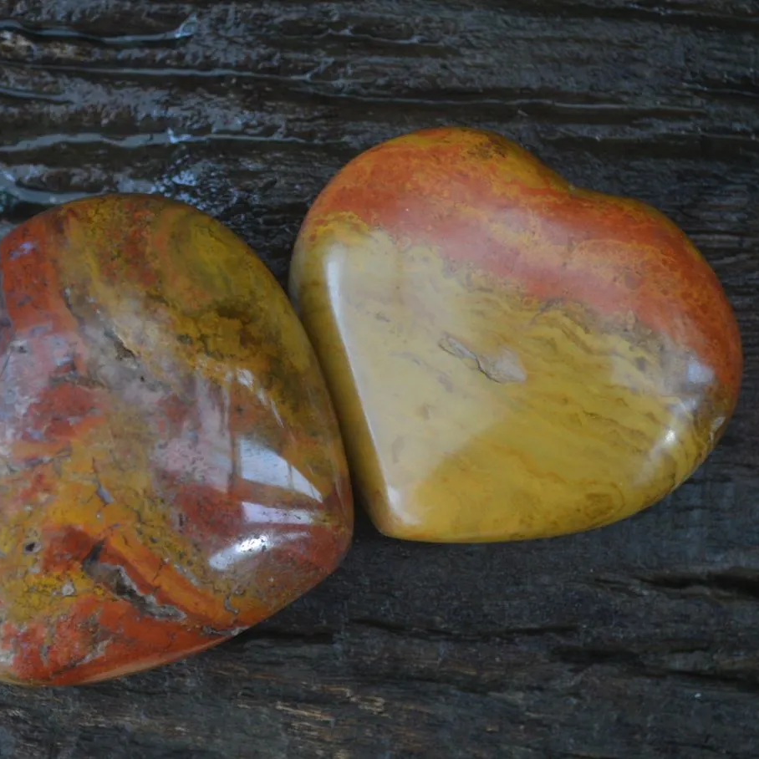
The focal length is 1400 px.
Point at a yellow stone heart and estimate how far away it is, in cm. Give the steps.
Position in the image: (506, 340)
Endpoints: (308, 214), (699, 464)
Size in the image = sqrt((699 - 308)^2 + (464 - 214)^2) = 464 px
True size: about 6.5 cm
Depth = focal length * true size / size in the image = 1400 * 6.5 / 464 = 19.6 cm
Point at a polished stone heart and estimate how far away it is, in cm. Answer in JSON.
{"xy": [111, 452], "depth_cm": 18.4}
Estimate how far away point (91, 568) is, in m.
0.184
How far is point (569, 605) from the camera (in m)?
0.222
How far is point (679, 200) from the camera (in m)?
0.228
